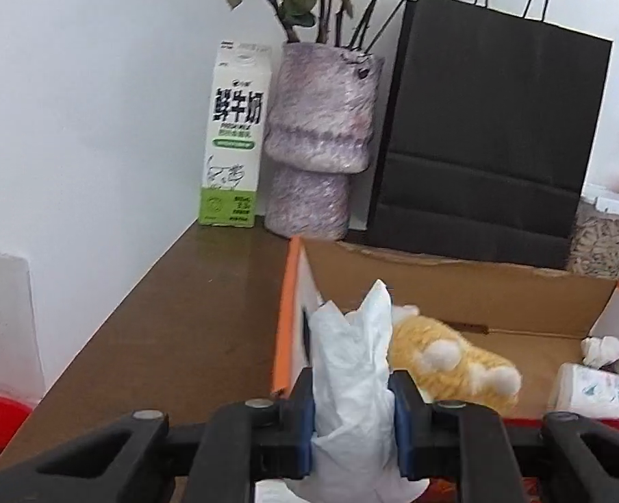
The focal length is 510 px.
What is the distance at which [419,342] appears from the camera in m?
0.31

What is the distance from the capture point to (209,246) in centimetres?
60.3

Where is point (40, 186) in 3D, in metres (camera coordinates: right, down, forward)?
(-0.462, -0.109, 0.784)

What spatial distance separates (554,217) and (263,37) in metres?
0.47

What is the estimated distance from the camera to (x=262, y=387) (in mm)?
363

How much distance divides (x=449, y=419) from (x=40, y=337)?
979 mm

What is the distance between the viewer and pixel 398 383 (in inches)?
4.78

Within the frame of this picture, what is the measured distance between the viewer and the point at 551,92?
0.56m

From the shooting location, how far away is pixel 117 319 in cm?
42.0

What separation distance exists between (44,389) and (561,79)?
1.07 metres

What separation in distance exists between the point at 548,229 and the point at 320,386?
0.58 meters

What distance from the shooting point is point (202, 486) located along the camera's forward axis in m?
0.07

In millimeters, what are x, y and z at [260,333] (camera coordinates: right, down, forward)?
(-42, 70, 434)

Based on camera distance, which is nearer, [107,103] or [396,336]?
[396,336]

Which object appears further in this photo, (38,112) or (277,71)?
(38,112)

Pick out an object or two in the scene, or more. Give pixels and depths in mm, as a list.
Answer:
- desk (142,338): 397 mm
- crumpled white tissue (355,400): 116 mm
- white pack (601,390): 311 mm
- yellow plush toy (457,362): 304 mm

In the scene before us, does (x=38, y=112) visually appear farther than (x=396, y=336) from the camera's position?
Yes

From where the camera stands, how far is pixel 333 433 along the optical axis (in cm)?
11.0
